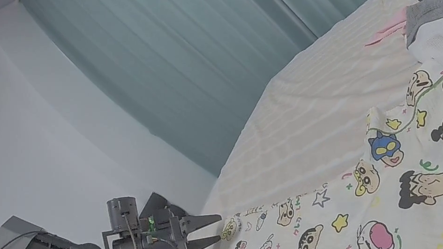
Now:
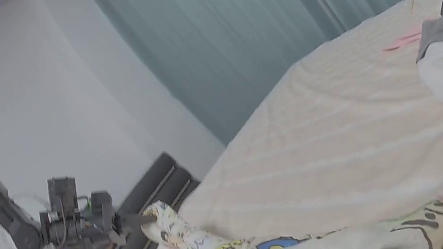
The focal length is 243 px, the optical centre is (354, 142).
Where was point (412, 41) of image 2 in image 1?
[393, 32]
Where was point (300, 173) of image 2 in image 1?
[312, 178]
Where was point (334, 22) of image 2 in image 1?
[304, 31]
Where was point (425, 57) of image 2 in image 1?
[417, 40]
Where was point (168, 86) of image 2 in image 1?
[146, 124]
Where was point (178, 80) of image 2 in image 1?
[156, 116]
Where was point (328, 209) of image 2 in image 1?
[357, 204]
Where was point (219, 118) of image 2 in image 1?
[203, 148]
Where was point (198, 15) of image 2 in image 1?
[166, 46]
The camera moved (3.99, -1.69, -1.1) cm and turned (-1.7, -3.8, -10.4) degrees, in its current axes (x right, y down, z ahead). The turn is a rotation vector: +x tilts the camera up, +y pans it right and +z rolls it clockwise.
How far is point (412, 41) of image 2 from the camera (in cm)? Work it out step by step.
In image 1: (393, 32)
Lens distortion: too large to triangulate
Estimated depth ≈ 55.2 cm
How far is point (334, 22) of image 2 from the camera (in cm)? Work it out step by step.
In image 1: (304, 31)
Lens distortion: too large to triangulate
Estimated depth ≈ 140.0 cm
